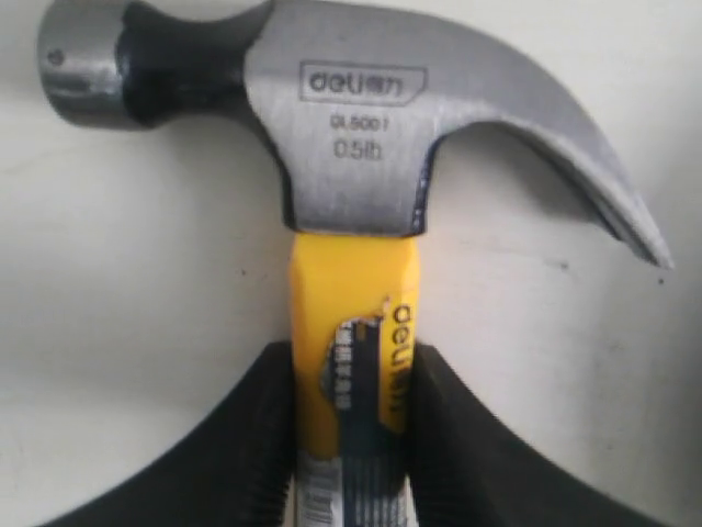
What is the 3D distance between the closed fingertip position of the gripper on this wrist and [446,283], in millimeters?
30

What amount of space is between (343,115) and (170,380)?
79mm

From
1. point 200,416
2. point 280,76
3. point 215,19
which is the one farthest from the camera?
point 200,416

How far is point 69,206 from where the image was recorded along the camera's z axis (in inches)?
4.55

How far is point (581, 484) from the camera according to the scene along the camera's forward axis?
6.9 centimetres

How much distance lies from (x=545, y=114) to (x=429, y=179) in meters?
0.021

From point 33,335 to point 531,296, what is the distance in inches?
4.43

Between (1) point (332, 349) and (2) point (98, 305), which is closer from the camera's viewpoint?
(1) point (332, 349)

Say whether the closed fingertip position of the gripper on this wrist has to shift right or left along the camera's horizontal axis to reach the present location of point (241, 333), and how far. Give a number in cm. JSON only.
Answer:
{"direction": "left", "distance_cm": 2.6}

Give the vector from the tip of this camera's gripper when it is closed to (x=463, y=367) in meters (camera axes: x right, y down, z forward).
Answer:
(0.025, -0.002, 0.006)

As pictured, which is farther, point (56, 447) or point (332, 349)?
point (56, 447)

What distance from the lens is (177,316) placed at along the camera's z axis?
0.122 meters

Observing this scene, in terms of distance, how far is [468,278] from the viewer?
120mm

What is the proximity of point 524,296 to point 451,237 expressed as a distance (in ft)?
0.072

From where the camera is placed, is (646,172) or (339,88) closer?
(339,88)

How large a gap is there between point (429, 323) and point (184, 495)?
7.1 centimetres

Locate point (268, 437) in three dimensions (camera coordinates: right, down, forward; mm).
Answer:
(-12, 30, 83)

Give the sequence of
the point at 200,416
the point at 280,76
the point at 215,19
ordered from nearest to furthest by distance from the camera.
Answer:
1. the point at 280,76
2. the point at 215,19
3. the point at 200,416

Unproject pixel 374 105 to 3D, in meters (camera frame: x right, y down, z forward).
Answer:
(0.004, -0.020, 0.081)

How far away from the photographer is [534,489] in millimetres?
67

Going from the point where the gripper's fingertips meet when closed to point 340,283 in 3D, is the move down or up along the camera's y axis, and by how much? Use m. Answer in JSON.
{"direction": "up", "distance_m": 0.024}

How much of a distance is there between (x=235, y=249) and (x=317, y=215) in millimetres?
37

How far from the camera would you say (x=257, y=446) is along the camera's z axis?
7.7 centimetres

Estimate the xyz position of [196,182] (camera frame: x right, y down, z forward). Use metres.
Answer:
(-0.032, -0.012, 0.114)

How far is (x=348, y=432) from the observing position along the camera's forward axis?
3.78 inches

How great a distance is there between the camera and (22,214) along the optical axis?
0.116 metres

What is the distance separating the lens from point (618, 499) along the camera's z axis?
0.135 metres
